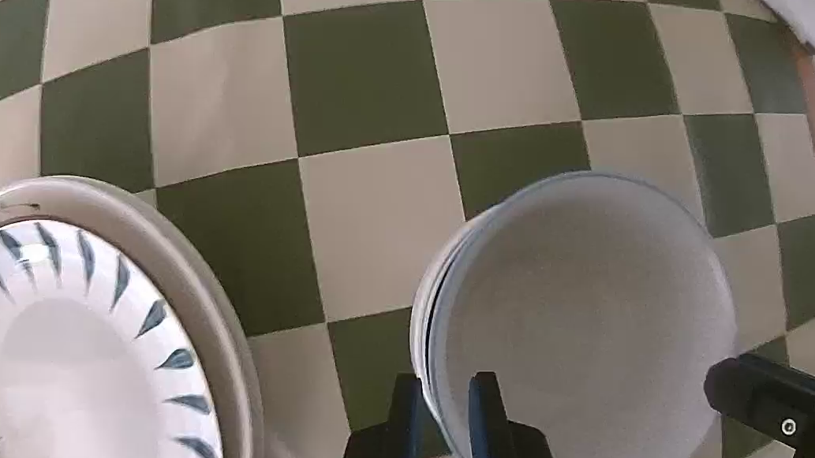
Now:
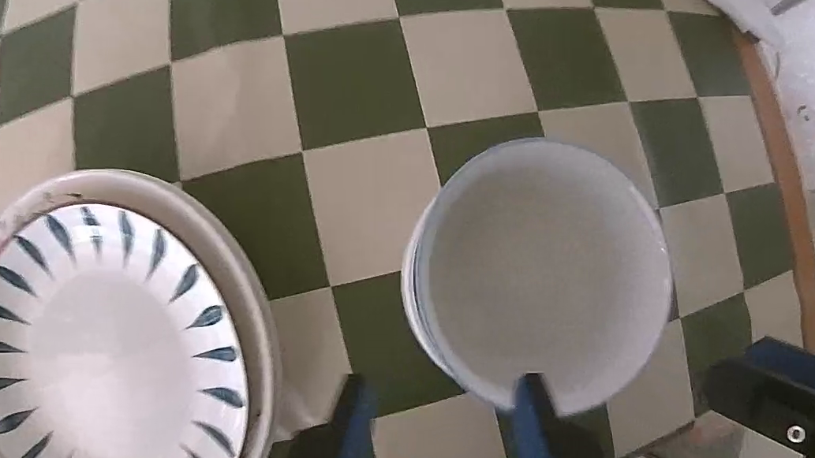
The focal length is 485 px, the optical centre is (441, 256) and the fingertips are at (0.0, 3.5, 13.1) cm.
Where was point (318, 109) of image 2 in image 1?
[319, 108]
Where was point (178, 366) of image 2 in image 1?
[147, 408]
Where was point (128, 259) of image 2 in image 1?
[90, 287]
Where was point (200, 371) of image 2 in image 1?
[169, 417]
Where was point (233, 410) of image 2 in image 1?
out of view
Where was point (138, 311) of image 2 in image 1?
[102, 344]
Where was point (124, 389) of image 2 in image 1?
[90, 428]
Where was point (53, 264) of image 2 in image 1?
[11, 285]
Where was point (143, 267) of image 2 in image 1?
[105, 297]
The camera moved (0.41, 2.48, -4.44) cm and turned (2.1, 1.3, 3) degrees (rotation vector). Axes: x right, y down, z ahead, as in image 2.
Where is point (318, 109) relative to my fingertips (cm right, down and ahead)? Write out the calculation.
In image 1: (319, 108)
Lens distortion: small
With the camera's turn undone = (319, 108) rotated by (-2.1, -1.3, -3) degrees = (301, 133)
Parallax in y = 133 - 109 = 24 px
Pixels from centre = 133 - 256 = -123 px
Depth = (focal length * move down - pixels from centre * move ahead) / parallax = (485 * 2.48 - (-123) * (-4.44)) / 24 = (1202.8 - 546.12) / 24 = 656.68 / 24 = 27.4 cm
Right of the camera: about -7.4 cm
Down from the camera: about -8.8 cm
From the fingertips = (right, down, depth) - fingertips = (-7.4, -8.8, 27.4) - (0.0, 3.5, 13.1) = (-7.4, -12.3, 14.3) cm
Between the fingers? no
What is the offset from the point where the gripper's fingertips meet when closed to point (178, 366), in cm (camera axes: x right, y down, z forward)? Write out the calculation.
In image 1: (147, 408)
Lens distortion: too large to triangulate
Depth by eye: about 21.8 cm
Right of the camera: about -13.4 cm
Down from the camera: about 5.6 cm
From the fingertips = (right, down, depth) - fingertips = (-13.4, 5.6, 21.8) - (0.0, 3.5, 13.1) = (-13.4, 2.1, 8.7) cm
Between the fingers? no
